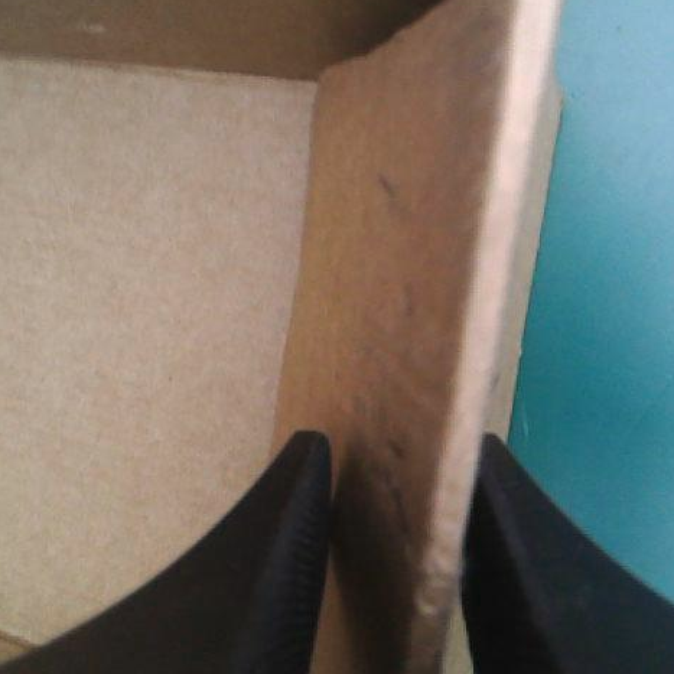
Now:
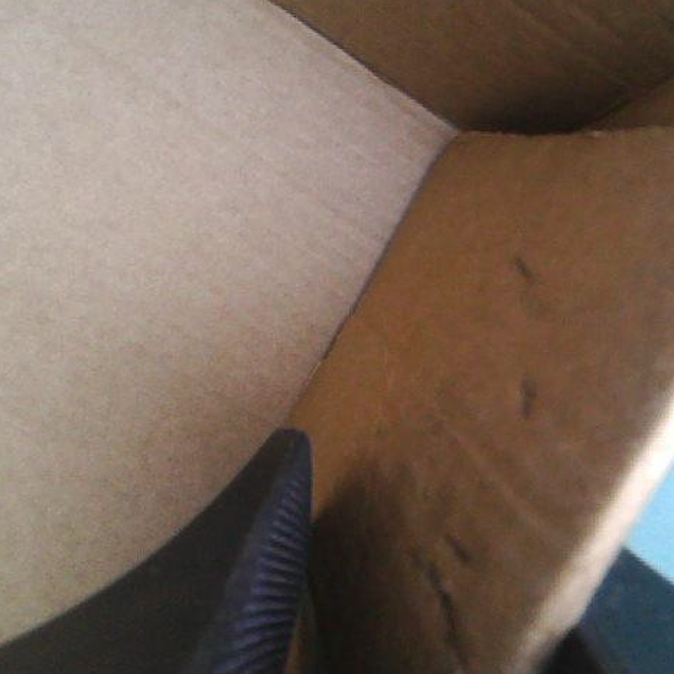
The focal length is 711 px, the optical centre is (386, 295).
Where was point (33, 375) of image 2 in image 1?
[62, 234]
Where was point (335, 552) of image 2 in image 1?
moved
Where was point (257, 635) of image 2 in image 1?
on the gripper
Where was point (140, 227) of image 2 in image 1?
[113, 110]
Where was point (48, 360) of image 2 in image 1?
[69, 221]
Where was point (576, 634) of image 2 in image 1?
on the gripper
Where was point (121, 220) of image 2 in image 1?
[101, 107]
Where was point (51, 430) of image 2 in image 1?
[77, 275]
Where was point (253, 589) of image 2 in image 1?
on the gripper
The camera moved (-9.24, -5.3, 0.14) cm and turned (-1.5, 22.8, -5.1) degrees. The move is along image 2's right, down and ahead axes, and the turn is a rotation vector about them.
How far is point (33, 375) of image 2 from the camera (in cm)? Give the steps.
Same point in image 1: (62, 234)
Lens distortion: small
Without the rotation = (62, 234) rotated by (1.5, -22.8, 5.1) degrees = (-375, 137)
Parallax in x = -375 − 33 = -408 px
Pixels from centre = -375 − 386 = -761 px
Depth = (focal length × move right − pixels from centre × move ahead) ÷ parallax = (711 × (-9.24) − (-761) × 0.14) ÷ (-408) = (-6569.64 − (-106.54)) ÷ (-408) = -6463.1 ÷ (-408) = 15.8 cm
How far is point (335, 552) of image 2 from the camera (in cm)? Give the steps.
Same point in image 1: it moved, so can't triangulate
Depth ≈ 11.0 cm
